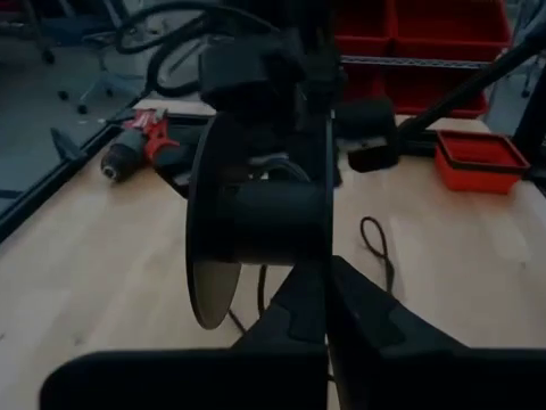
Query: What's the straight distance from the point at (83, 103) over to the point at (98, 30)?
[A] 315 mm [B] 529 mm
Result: B
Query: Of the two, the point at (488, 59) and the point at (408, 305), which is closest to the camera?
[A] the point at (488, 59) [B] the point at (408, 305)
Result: B
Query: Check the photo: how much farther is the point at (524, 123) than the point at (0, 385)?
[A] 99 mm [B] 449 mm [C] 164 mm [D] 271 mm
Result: D
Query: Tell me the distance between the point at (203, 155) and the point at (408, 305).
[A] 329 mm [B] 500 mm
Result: A
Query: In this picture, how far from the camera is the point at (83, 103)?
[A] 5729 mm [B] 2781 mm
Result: B
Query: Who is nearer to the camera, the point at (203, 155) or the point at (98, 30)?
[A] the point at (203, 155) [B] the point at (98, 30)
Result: A
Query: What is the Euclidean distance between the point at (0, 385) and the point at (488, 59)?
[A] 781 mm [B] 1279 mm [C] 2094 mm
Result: C
